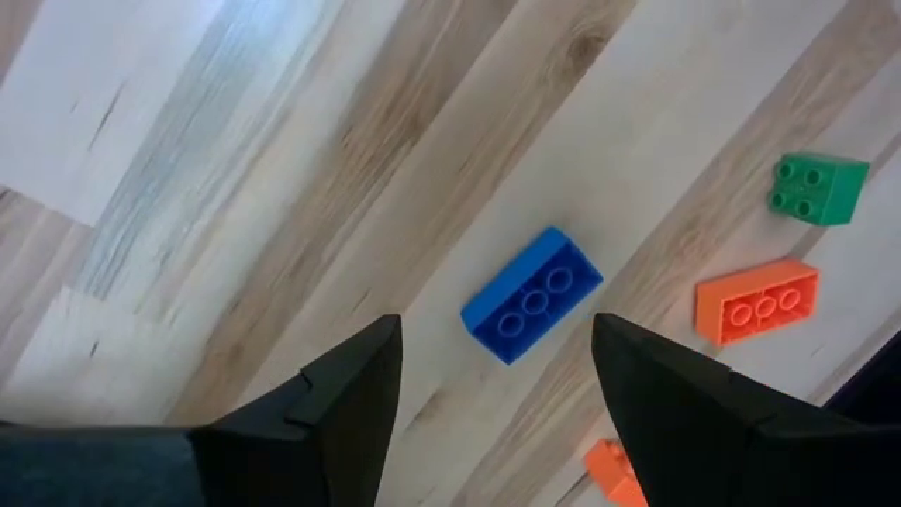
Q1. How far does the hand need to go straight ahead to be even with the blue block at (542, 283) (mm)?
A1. 102 millimeters

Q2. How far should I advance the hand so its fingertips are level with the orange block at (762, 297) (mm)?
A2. 133 millimeters

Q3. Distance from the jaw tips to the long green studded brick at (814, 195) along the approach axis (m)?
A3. 0.13 meters

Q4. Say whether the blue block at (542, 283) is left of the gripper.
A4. No

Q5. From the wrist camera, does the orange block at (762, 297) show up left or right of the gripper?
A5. Right

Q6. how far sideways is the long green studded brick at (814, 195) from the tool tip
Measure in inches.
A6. 7 inches to the right

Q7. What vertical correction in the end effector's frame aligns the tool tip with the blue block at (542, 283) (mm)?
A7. 30 millimeters down

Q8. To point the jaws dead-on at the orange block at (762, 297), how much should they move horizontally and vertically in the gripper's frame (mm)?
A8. 161 millimeters to the right, 52 millimeters down

